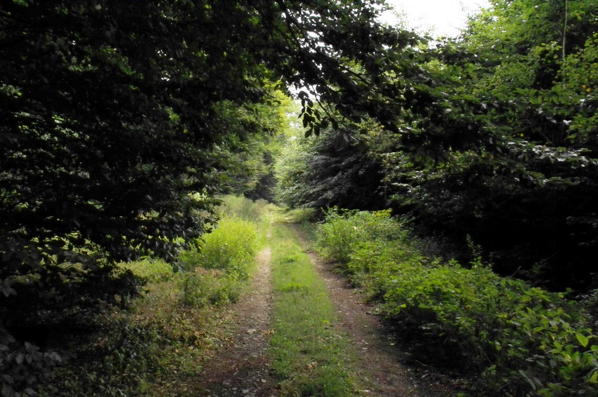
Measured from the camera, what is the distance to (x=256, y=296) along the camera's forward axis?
371 inches

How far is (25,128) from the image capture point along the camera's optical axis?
15.3 ft

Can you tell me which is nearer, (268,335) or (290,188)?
(268,335)

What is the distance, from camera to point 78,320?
5.90 metres

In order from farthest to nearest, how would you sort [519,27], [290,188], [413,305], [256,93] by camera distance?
[290,188] > [519,27] > [413,305] > [256,93]

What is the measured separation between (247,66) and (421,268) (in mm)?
5076

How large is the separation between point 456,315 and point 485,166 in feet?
7.45

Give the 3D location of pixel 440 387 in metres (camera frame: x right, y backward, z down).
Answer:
(1.79, -4.95, 2.39)

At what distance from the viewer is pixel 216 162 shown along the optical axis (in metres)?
5.40

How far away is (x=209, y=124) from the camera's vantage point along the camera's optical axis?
5098mm

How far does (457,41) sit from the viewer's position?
637cm

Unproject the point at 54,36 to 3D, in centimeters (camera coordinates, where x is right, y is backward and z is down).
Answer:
(-282, -451, -187)

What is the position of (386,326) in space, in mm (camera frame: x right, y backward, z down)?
(1632, -7273, 2384)

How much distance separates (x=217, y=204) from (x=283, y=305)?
349 cm

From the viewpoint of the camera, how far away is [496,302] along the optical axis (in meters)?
5.12

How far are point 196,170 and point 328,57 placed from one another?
2355 millimetres

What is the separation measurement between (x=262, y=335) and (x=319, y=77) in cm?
478

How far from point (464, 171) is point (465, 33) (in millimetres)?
11310

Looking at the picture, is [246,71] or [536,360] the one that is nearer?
[536,360]

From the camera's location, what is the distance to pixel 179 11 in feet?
16.7

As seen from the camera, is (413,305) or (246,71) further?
(413,305)

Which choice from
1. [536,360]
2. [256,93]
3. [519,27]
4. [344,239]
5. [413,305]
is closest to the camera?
[536,360]

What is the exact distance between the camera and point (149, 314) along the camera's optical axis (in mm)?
6832
